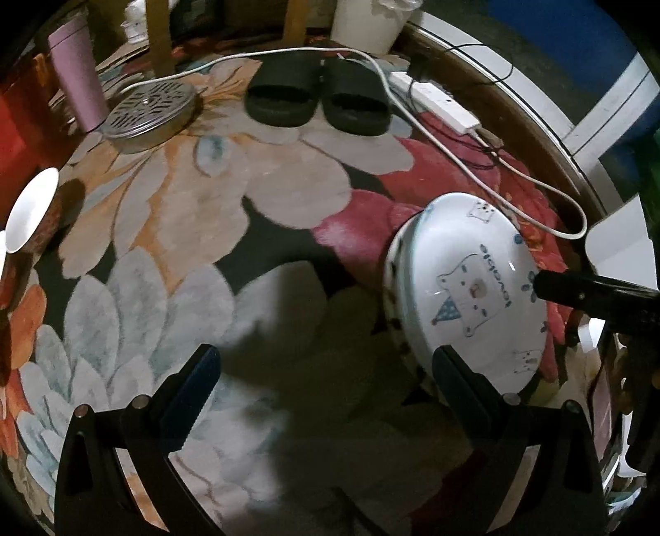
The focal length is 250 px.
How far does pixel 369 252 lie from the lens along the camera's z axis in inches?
9.10

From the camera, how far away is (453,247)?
0.214 m

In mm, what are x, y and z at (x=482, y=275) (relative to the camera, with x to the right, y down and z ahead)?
(150, 1, 216)

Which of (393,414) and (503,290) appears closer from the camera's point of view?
(393,414)

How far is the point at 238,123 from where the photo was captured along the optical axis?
0.261 meters

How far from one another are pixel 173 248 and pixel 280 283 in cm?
10.3

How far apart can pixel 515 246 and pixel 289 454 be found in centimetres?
29.1

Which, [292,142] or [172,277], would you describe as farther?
[292,142]

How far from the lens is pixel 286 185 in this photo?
0.786 feet

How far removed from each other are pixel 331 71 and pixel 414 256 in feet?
0.965

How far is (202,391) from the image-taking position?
8.7 cm

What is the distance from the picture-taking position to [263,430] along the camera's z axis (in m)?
0.161

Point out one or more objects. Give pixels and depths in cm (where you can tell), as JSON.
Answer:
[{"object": "plates", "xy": [470, 289], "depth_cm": 20.6}, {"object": "pink tumbler", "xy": [78, 87]}, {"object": "round metal lid", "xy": [151, 111], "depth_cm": 20.2}]

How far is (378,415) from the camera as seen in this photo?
181 millimetres

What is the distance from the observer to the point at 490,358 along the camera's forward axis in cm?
19.1

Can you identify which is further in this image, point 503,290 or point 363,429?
point 503,290

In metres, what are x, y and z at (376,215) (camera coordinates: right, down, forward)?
(0.048, -0.060, 0.248)

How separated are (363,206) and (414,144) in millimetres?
157
